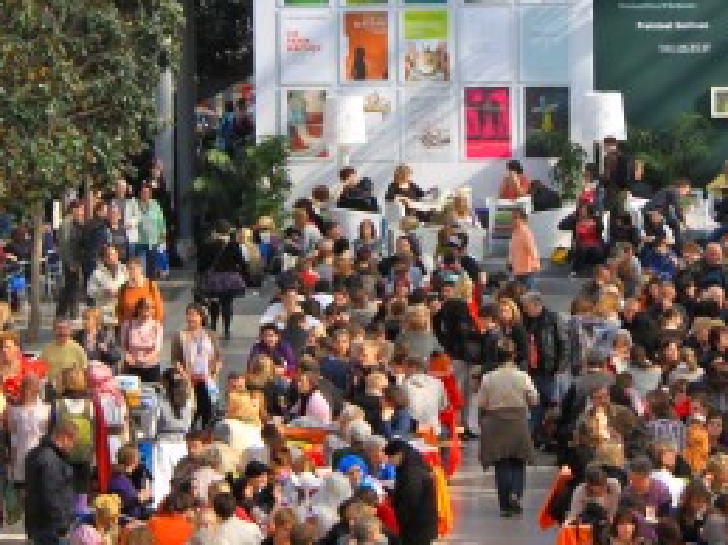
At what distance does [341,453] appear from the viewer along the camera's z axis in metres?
17.7

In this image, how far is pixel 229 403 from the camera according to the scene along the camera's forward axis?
1891 cm

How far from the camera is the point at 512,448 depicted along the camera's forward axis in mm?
20021

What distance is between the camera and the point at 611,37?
3416cm

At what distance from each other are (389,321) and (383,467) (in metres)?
4.73

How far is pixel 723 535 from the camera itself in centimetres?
1581

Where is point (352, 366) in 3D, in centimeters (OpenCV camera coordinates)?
(-8, 65, 2050)

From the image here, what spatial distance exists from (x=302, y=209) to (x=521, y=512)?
10051 mm

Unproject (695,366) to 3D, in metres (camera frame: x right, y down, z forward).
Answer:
(2.31, 0.65, 20.45)

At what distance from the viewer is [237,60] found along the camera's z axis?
41161 millimetres

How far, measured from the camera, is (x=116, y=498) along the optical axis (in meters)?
16.8

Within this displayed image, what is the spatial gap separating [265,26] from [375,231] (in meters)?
5.53

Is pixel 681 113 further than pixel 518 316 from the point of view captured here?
Yes

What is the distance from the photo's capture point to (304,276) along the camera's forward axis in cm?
2444

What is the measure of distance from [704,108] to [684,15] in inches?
43.8

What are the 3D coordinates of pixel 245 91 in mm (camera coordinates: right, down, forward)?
(-1988, -3051, 49450)

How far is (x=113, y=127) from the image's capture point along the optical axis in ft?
96.3

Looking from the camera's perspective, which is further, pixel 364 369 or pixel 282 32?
pixel 282 32

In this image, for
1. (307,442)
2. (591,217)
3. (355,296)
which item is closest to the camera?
(307,442)

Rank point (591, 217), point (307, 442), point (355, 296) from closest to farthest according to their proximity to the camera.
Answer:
point (307, 442) < point (355, 296) < point (591, 217)

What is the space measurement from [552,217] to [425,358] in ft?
37.2

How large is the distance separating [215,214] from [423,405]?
13906 millimetres

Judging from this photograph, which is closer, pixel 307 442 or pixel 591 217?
pixel 307 442
